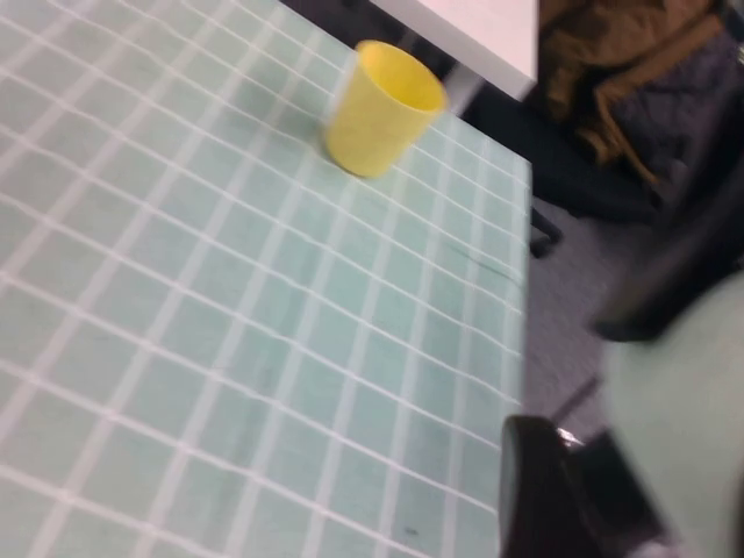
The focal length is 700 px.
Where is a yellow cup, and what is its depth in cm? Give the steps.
Pixel: (384, 122)
Opposite edges: (364, 176), (409, 55)
Apparent size = sqrt((409 - 364)^2 + (176 - 55)^2) = 129 px
True size ≈ 10.1 cm
Distance from the camera = focal length * true size / apparent size = 700 * 10.1 / 129 = 54.8 cm
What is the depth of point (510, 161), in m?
0.732
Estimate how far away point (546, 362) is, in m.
1.743
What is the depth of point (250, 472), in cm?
37.0
